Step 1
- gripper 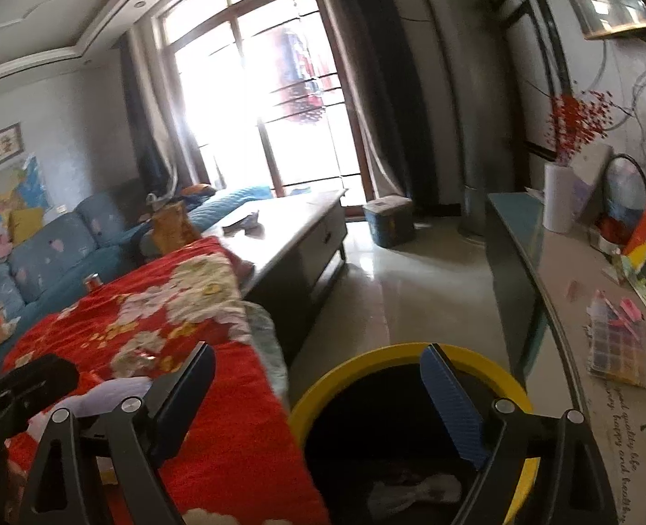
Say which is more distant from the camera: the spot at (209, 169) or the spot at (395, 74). The spot at (209, 169).
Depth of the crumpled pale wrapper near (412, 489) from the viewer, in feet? 1.0 feet.
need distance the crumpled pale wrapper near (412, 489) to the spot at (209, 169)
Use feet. 9.6 feet.
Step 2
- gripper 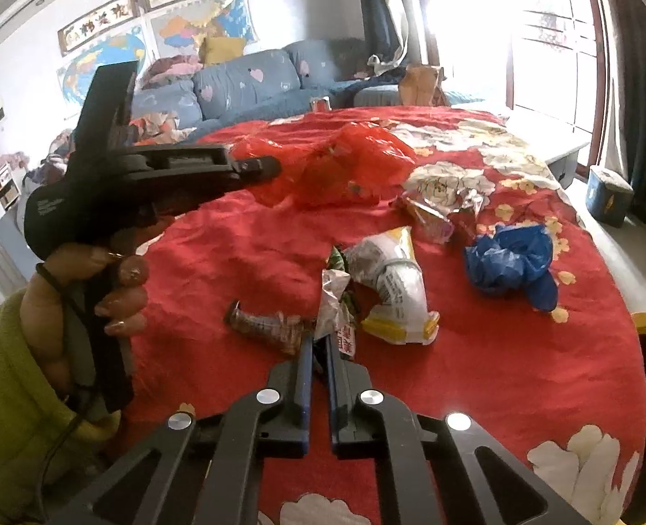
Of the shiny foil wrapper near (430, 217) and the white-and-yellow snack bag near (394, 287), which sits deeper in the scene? The shiny foil wrapper.
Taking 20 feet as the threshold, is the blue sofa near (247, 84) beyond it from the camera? No.
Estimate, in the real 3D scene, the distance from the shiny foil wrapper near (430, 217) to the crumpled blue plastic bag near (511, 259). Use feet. 0.3 feet.
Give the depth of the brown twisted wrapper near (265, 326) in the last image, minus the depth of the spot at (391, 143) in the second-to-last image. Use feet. -4.8 feet.
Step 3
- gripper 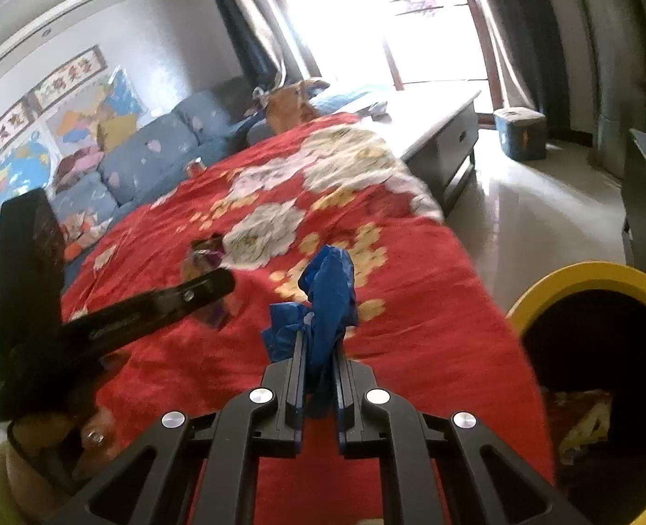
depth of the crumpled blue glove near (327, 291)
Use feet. 0.4 feet.
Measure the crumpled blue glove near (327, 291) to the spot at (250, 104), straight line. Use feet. 9.5 feet.
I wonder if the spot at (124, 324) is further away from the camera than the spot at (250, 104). No.
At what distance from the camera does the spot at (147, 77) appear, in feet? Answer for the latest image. 6.7 feet.
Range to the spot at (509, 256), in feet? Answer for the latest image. 2.8 feet.
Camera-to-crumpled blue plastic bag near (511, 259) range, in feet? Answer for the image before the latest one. 0.5 feet.
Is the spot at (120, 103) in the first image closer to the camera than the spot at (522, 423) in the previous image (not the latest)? No.
